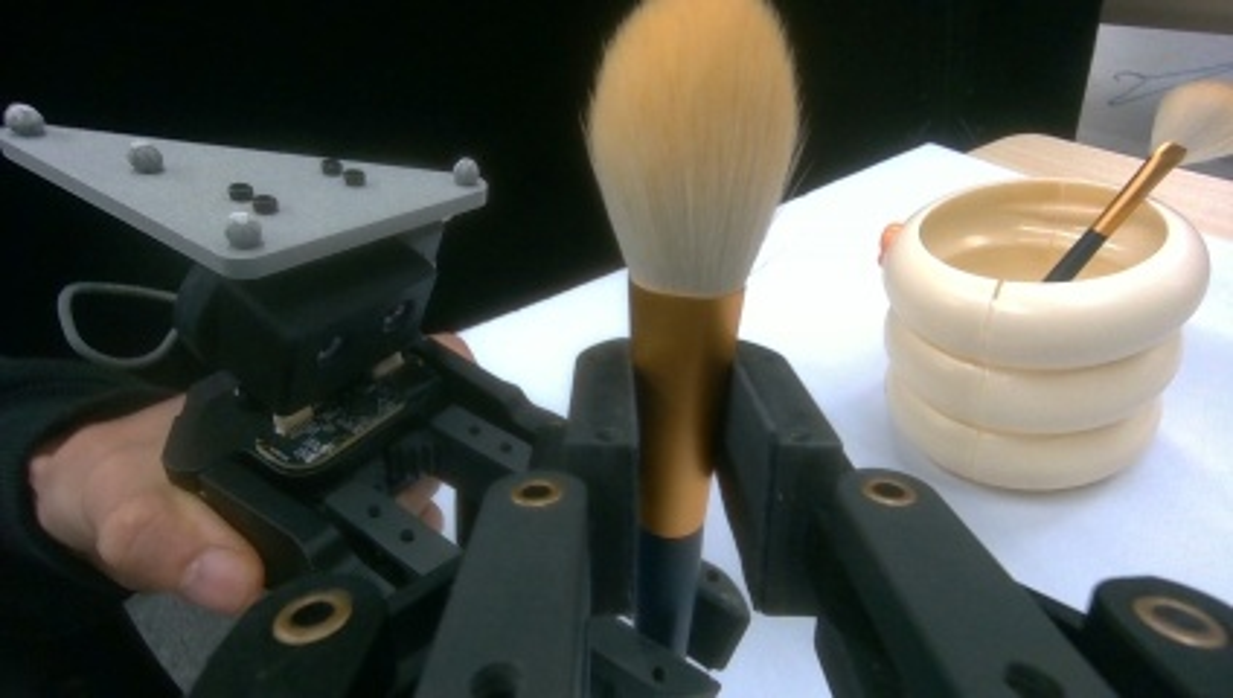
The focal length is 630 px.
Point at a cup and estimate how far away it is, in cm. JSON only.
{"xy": [1033, 362], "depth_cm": 21.5}
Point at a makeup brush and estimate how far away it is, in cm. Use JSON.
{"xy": [690, 120], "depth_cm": 7.3}
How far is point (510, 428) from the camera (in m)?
0.170
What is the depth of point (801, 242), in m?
0.454
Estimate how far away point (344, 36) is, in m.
0.506
